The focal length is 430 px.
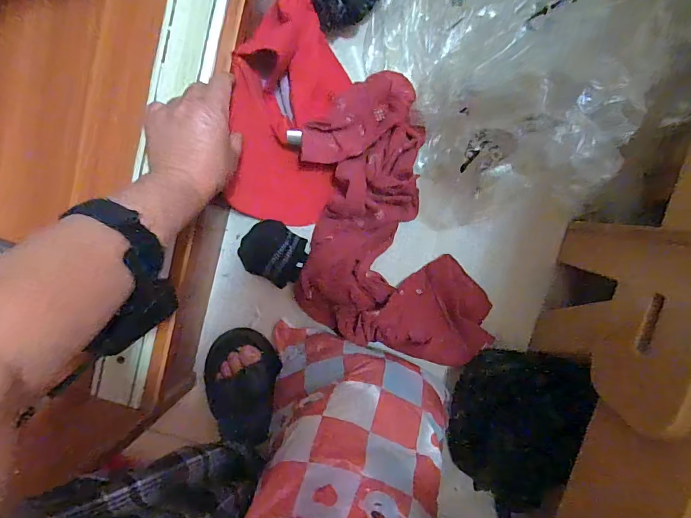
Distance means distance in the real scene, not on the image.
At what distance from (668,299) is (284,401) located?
1.272 ft

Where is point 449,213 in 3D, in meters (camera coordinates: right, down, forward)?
(0.133, -0.058, 0.537)

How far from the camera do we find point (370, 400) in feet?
1.431

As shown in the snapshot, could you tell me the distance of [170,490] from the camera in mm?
335

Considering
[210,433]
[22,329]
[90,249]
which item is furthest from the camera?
[210,433]

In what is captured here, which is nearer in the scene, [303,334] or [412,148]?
[412,148]

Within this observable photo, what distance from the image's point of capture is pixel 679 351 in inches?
11.30

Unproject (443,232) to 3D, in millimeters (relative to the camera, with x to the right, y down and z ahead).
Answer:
(127, -34, 545)

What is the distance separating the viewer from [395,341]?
0.512 meters

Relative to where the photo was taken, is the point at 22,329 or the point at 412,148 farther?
the point at 412,148

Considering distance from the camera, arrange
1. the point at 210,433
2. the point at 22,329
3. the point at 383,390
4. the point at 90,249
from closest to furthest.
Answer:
the point at 22,329
the point at 90,249
the point at 383,390
the point at 210,433

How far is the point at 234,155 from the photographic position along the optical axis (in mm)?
417

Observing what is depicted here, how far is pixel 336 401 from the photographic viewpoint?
43.2 centimetres

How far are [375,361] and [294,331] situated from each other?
0.125m

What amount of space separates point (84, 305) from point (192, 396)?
38.0 cm

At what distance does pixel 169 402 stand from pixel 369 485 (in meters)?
0.281

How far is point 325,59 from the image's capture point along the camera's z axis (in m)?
0.502

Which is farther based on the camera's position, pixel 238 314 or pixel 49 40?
pixel 238 314

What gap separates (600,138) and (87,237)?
1.122 feet

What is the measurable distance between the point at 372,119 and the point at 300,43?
0.366ft

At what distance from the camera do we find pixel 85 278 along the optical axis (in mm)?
252

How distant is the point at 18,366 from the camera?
207 mm

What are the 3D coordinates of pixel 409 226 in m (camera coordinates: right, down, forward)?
(0.084, -0.042, 0.551)
